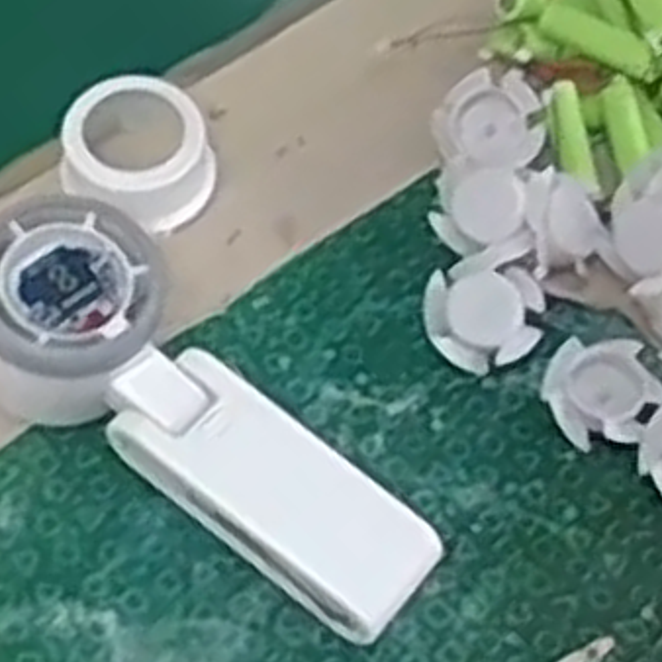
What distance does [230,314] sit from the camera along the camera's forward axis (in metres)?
0.523

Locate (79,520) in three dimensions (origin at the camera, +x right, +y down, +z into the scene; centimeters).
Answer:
(-7.8, 5.9, 47.4)

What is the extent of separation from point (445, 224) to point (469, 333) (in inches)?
1.72

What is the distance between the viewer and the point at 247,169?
1.832ft

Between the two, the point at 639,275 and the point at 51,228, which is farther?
the point at 639,275

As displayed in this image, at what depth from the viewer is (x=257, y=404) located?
1.545 feet

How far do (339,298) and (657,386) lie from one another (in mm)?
116

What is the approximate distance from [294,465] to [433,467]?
0.191ft

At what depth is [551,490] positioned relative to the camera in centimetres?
49.3

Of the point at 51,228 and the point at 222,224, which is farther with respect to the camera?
the point at 222,224

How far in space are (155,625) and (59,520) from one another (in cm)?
4.7

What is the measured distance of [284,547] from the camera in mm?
446

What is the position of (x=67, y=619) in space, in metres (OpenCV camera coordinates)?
(-0.079, 0.087, 0.457)

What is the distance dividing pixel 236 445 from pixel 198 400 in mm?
20

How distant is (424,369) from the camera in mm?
516

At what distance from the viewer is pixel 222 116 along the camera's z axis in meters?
0.569

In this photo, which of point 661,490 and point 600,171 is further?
point 600,171

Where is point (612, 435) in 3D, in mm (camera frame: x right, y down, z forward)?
(95, 35, 496)

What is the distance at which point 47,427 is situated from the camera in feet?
1.610

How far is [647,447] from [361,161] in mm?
157

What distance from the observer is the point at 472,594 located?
18.56 inches
